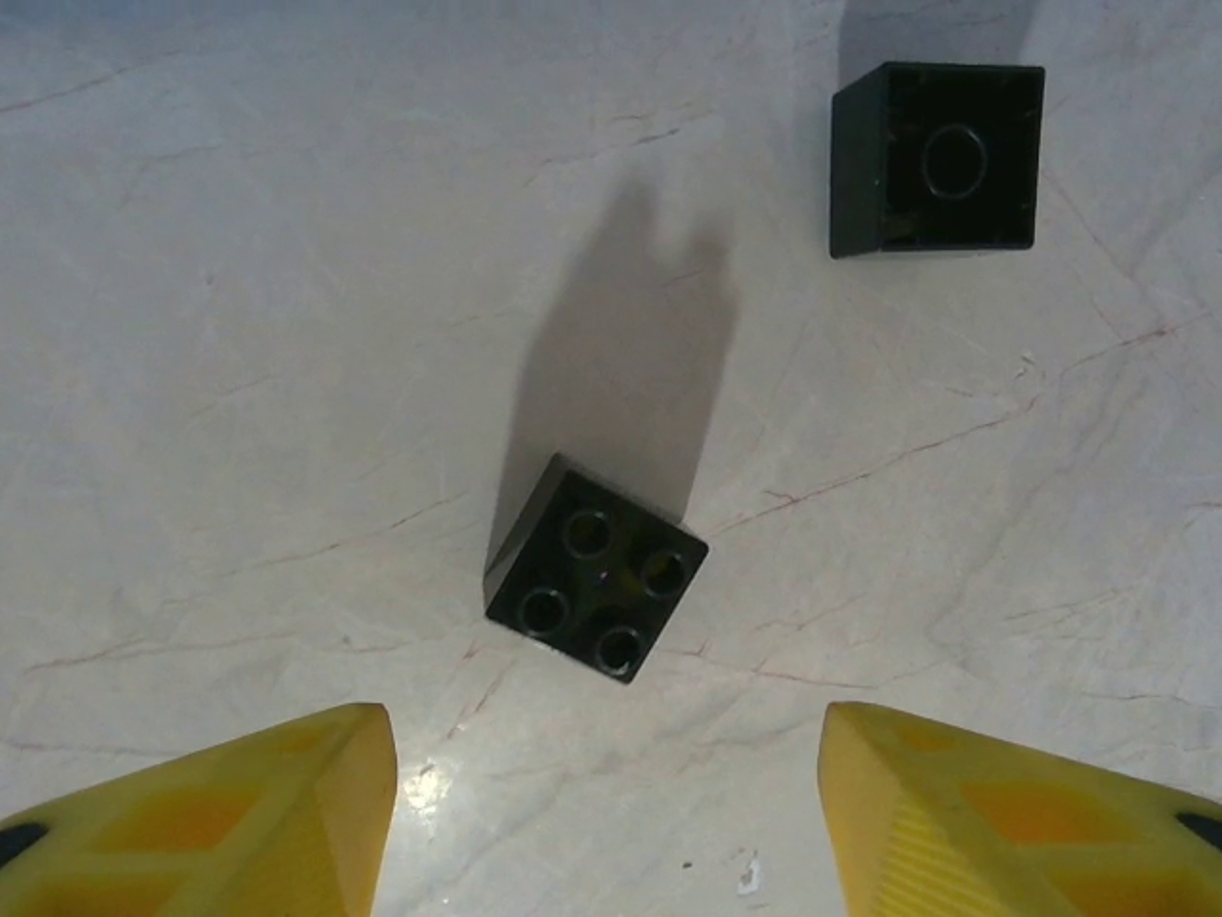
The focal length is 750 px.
[request] In this image, is the black cube located at x=936, y=142 narrower than 5.6 centimetres? Format: JSON
[reply] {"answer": true}
